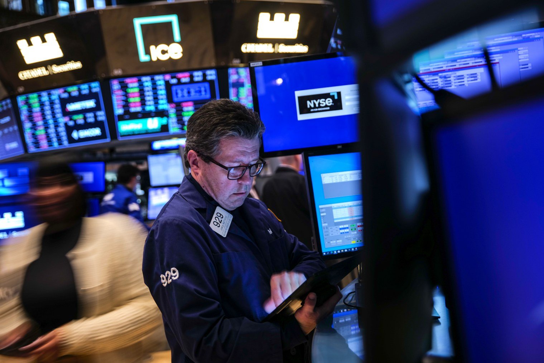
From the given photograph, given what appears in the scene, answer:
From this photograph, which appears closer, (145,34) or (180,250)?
(180,250)

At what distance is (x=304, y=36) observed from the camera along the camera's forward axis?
13.9 ft

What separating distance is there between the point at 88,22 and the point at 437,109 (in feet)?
14.0

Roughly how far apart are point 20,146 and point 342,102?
394 cm

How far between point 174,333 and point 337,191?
103 cm

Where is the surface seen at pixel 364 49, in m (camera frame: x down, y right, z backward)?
(-0.13, 0.09, -0.42)

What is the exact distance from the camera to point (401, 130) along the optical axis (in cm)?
43

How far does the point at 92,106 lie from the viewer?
4.29 m

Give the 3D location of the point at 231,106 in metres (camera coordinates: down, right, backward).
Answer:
(-0.25, -0.13, -1.45)

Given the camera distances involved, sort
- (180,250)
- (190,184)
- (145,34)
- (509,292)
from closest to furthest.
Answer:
(509,292) < (180,250) < (190,184) < (145,34)

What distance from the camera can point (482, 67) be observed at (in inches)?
37.9

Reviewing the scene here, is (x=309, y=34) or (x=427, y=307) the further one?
(x=309, y=34)

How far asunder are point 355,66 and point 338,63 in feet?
5.75

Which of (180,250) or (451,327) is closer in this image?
(451,327)

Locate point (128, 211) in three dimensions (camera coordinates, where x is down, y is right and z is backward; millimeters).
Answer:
(307, -1472, -4457)

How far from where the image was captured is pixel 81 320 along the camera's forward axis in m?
1.68

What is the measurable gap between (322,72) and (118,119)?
282 cm

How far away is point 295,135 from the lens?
2086 millimetres

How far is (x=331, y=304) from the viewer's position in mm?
1323

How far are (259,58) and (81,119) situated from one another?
6.14 ft

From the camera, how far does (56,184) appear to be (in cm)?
184

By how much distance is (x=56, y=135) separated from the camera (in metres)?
4.48

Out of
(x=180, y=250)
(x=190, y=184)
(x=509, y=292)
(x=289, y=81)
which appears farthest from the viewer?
(x=289, y=81)
